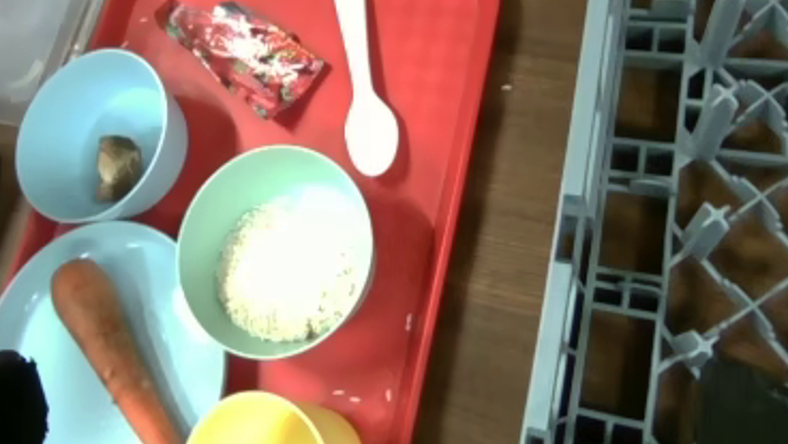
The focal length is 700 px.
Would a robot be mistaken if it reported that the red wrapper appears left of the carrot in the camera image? Yes.
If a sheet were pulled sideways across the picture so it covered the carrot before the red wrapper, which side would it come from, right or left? Left.
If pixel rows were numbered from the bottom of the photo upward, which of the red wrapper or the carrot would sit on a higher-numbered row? The red wrapper.
